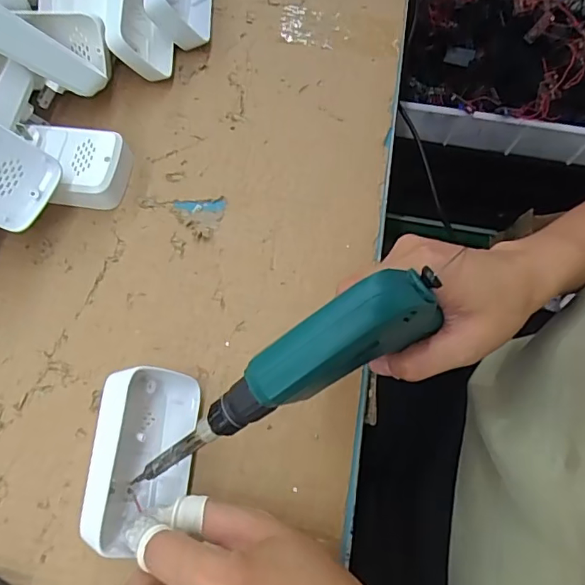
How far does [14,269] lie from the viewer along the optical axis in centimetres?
35.1

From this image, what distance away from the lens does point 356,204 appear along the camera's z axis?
0.385 meters

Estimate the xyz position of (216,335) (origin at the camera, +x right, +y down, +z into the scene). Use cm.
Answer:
(-5.2, 2.9, 34.3)

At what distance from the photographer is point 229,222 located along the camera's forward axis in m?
0.372

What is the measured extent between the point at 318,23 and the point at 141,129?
19.0cm

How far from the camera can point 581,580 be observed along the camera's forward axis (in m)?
0.226

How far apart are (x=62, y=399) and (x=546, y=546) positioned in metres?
0.286

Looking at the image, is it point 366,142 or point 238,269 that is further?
point 366,142

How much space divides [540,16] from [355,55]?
1.651 ft

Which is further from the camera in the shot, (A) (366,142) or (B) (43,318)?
(A) (366,142)

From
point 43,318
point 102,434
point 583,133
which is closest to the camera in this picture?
point 102,434

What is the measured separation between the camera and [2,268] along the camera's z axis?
351 mm

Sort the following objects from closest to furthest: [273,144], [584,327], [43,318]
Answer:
1. [584,327]
2. [43,318]
3. [273,144]

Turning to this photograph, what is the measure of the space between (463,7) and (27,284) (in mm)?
826

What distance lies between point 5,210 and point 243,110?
196mm

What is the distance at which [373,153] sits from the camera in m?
0.399

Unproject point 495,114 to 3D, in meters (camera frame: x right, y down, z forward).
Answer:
(0.318, -0.281, 0.784)

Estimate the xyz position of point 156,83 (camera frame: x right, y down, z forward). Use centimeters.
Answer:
(-11.4, -17.6, 40.7)

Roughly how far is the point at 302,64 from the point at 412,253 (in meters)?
0.230

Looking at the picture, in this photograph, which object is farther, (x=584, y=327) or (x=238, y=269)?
(x=238, y=269)

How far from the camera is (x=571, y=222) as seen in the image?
1.180 ft

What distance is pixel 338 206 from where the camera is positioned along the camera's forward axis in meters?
0.383

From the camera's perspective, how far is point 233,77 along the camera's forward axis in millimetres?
417
